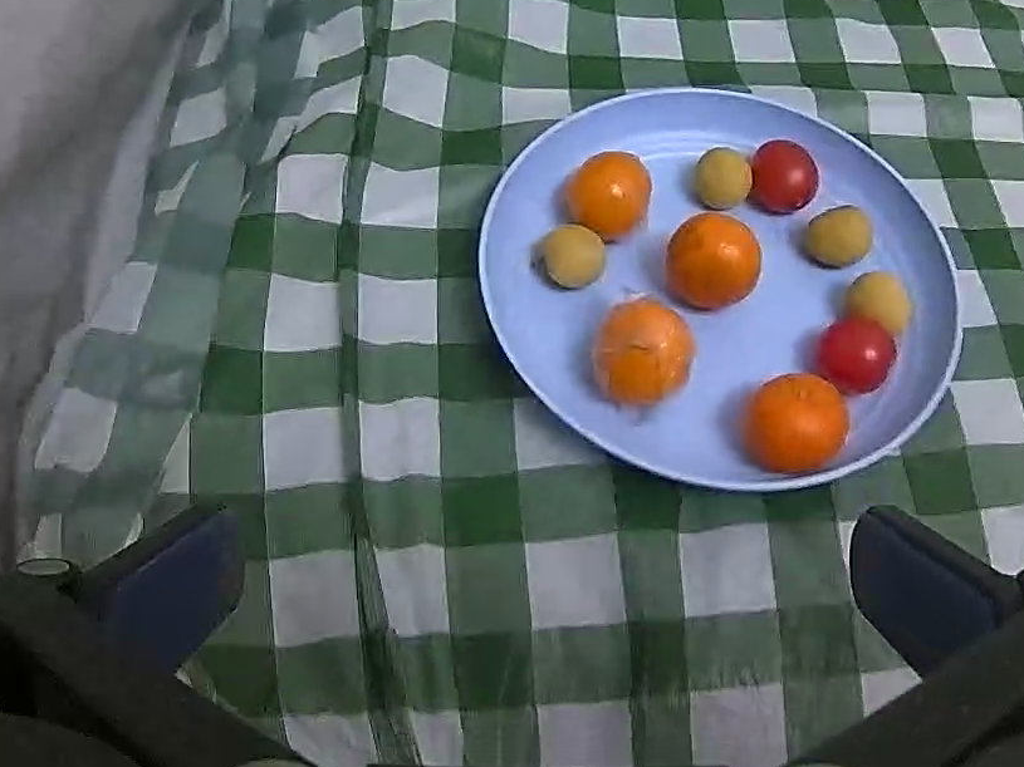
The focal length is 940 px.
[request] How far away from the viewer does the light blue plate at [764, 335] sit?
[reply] about 36.6 cm
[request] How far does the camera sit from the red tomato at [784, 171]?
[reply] about 39.5 cm
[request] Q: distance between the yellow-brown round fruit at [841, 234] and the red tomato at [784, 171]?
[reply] about 3.9 cm
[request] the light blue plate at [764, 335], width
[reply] about 19.6 cm
